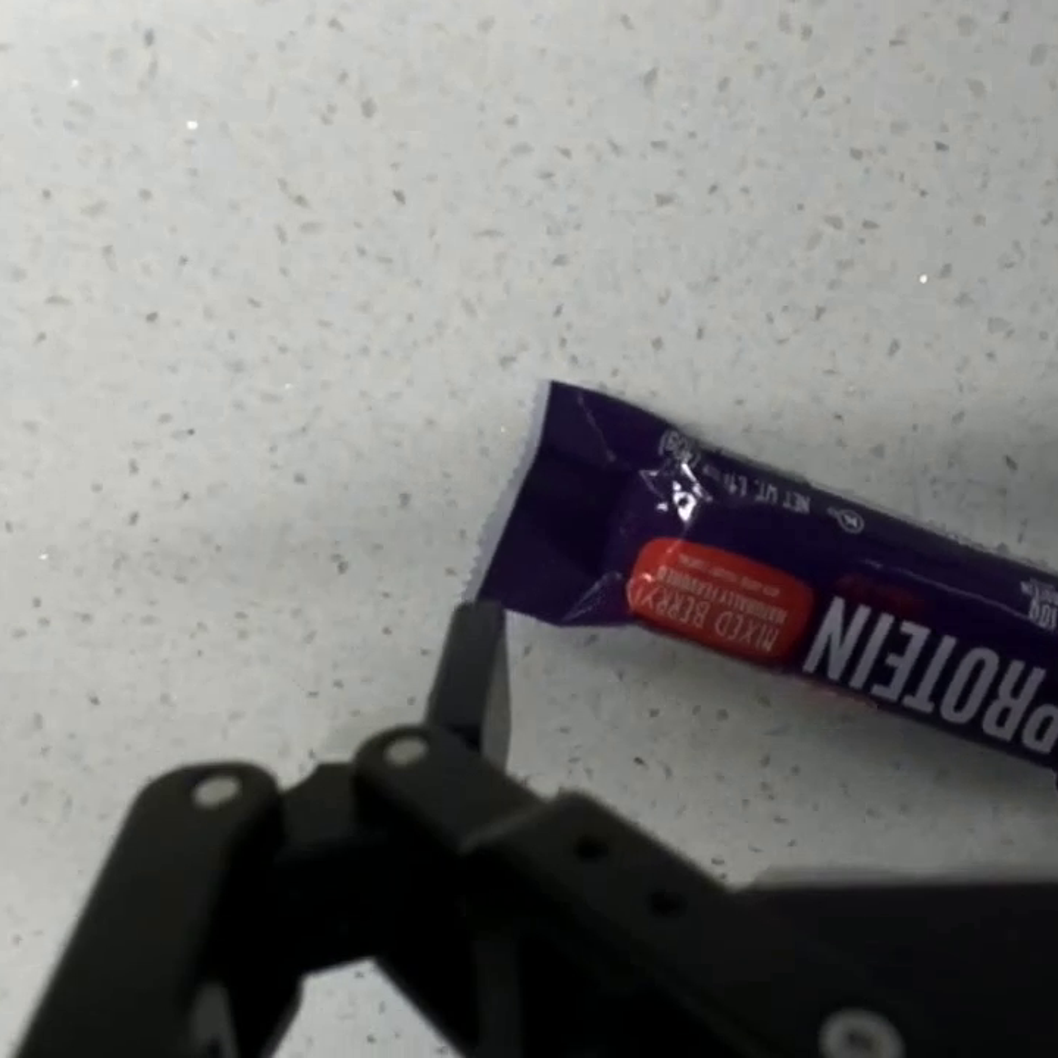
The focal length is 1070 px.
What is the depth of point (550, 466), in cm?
20.8
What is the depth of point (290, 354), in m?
0.216
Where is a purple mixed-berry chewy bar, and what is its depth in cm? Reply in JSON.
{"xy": [659, 534], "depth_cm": 21.1}
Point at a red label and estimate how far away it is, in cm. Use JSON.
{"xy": [717, 597], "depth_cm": 21.2}
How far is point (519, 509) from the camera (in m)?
0.210
